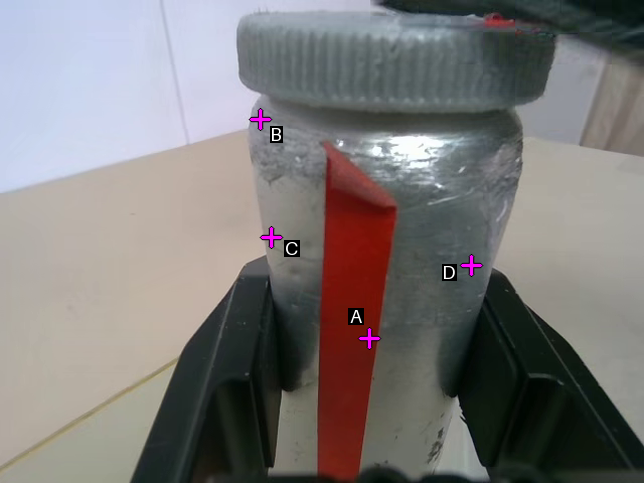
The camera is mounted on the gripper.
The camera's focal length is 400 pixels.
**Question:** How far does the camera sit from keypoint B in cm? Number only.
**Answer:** 6.2

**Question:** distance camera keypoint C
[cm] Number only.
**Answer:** 6.6

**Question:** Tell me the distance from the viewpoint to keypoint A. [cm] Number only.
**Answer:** 6.3

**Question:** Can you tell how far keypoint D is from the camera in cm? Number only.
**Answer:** 6.2

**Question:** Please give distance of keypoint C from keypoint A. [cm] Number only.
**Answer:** 2.3

